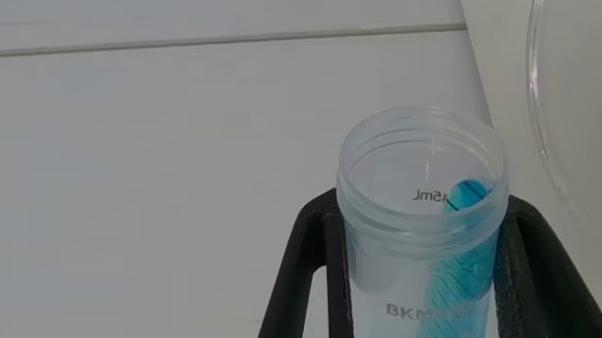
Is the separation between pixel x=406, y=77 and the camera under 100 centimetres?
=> Yes.
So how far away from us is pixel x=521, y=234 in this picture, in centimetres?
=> 11.3 centimetres.
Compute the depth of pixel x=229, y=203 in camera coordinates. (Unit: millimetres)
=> 395 millimetres.
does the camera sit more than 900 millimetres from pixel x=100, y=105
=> No.
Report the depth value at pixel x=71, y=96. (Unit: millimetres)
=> 409 millimetres.
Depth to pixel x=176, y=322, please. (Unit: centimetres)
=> 36.7 centimetres.
